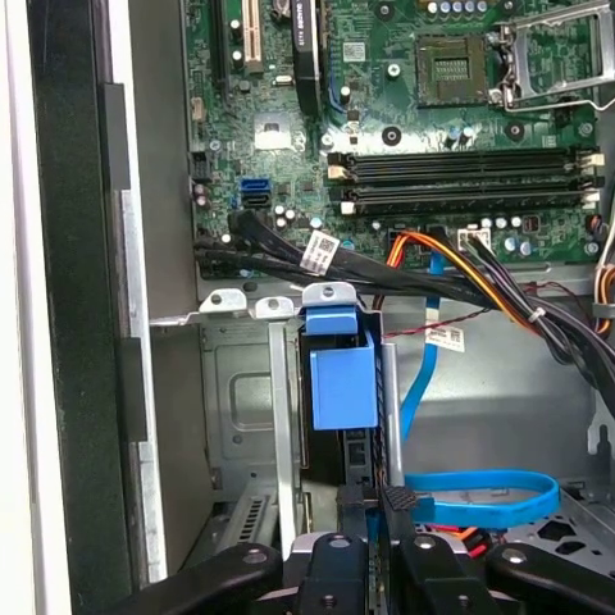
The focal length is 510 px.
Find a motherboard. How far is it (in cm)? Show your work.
Position in the image: (352, 121)
Endpoints: (188, 131), (595, 131)
Size in pixels = 595 - 188 = 407 px
Physical size ≈ 24.5 cm
Depth = focal length × physical size / size in pixels = 510 × 24.5 / 407 = 30.7 cm
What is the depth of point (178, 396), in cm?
26.2
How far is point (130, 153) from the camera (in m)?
0.154
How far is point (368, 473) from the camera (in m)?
0.173
